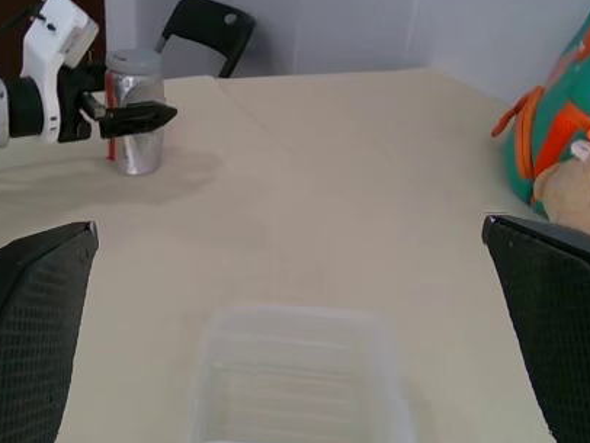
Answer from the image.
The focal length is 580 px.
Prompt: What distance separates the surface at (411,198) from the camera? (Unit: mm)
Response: ~557 mm

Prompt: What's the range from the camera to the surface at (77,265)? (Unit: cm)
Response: ~9.0 cm

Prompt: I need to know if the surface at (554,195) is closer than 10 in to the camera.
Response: no

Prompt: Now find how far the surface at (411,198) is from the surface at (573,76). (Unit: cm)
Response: ~18.3 cm

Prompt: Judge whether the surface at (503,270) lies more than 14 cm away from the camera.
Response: no

